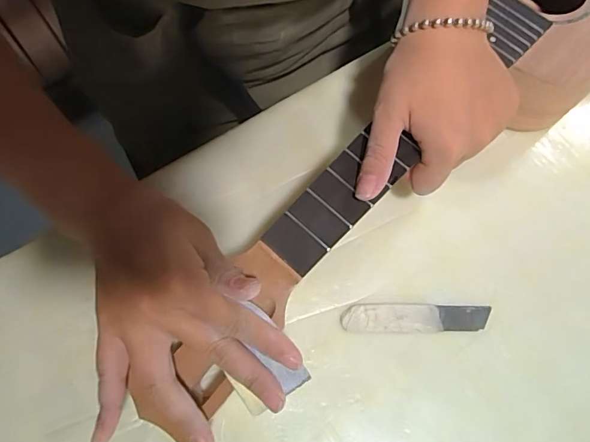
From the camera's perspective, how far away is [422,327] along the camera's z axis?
0.975 ft

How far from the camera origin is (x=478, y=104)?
0.259 meters

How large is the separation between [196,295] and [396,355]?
0.143 metres

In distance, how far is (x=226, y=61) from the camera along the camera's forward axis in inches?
15.23

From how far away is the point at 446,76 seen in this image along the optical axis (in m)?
0.255

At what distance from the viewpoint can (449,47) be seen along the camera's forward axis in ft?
0.835

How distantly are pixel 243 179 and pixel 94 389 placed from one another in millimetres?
179

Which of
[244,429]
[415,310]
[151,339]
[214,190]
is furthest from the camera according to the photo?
[214,190]

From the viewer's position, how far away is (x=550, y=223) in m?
0.335

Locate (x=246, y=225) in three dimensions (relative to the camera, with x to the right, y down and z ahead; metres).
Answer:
(-0.036, 0.003, 0.325)

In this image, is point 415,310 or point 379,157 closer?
point 379,157

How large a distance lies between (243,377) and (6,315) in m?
0.179

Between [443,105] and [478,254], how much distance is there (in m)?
0.123

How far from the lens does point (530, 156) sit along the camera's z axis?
34.8 cm

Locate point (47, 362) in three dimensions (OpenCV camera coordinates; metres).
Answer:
(-0.163, 0.094, 0.285)

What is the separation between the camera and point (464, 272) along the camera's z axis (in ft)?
1.031

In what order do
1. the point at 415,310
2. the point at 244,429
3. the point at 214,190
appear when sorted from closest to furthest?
the point at 244,429 → the point at 415,310 → the point at 214,190

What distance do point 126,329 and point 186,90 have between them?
25.6 centimetres

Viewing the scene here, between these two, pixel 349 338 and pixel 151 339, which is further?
pixel 349 338

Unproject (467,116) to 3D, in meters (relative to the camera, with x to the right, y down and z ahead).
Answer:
(0.103, -0.062, 0.257)

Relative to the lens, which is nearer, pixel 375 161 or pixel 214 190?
pixel 375 161

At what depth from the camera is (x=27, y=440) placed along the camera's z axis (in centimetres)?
26.9

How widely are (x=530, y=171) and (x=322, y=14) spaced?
0.221 m
